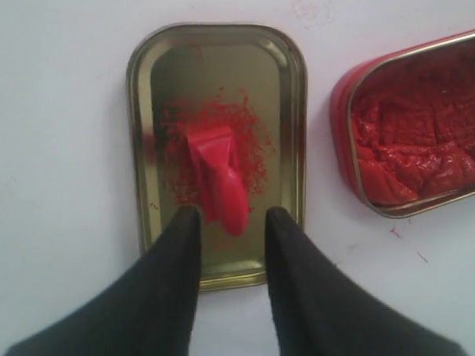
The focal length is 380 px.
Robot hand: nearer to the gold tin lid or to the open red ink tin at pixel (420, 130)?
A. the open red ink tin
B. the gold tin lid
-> B
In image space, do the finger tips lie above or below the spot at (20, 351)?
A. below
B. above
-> B
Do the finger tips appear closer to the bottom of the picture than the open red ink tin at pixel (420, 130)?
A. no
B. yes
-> B
